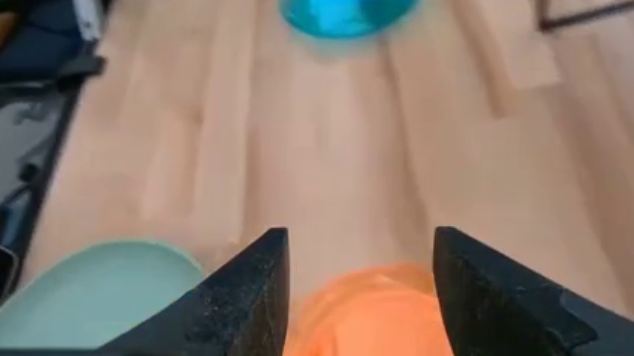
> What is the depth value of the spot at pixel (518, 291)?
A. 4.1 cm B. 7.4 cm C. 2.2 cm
B.
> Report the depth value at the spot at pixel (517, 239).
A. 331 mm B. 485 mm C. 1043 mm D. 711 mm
A.
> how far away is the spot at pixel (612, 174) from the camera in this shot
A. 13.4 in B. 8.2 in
A.
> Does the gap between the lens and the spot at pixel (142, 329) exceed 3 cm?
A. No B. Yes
B.
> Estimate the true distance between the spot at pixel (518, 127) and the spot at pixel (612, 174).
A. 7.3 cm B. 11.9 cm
A.
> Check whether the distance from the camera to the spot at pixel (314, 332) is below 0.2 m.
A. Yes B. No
B.
